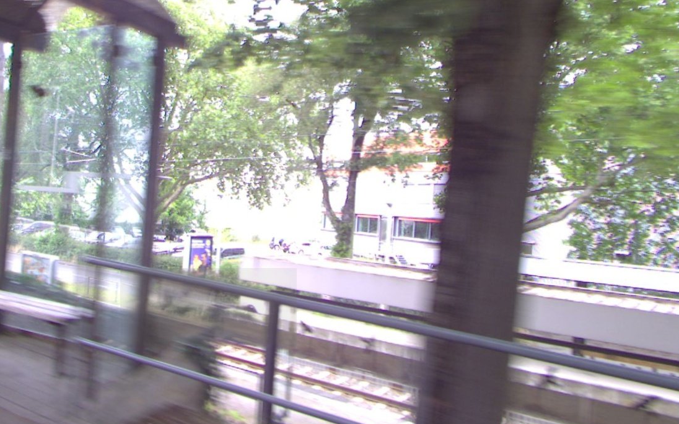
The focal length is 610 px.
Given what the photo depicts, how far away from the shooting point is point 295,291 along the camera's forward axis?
32.2 ft

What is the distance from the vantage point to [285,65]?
9.27 meters

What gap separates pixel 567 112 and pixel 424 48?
376 cm

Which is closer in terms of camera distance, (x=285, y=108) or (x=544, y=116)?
(x=544, y=116)

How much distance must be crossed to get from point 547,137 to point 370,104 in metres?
4.62

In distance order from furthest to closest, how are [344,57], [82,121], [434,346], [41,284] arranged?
1. [82,121]
2. [434,346]
3. [41,284]
4. [344,57]

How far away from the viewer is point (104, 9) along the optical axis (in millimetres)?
3375

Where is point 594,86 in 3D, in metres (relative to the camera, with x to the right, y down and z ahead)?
(2.73, -1.31, 7.02)

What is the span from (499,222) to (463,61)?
81 cm

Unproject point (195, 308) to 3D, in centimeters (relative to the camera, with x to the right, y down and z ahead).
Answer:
(-542, 349, 2253)

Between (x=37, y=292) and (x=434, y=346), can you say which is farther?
(x=434, y=346)

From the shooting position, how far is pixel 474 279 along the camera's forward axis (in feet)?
10.7

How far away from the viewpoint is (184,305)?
75.0 ft

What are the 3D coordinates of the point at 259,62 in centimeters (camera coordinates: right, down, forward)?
(-116, -206, 866)

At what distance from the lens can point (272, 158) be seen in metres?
39.2

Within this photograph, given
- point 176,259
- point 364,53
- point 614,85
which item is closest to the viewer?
point 364,53

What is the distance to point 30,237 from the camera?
44.7m

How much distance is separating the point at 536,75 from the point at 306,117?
2460 cm

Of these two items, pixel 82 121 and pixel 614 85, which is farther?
pixel 82 121

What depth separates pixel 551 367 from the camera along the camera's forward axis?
17262mm

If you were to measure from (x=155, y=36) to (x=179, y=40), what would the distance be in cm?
25

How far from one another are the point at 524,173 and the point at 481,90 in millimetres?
472

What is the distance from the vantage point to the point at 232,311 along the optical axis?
21.6 meters
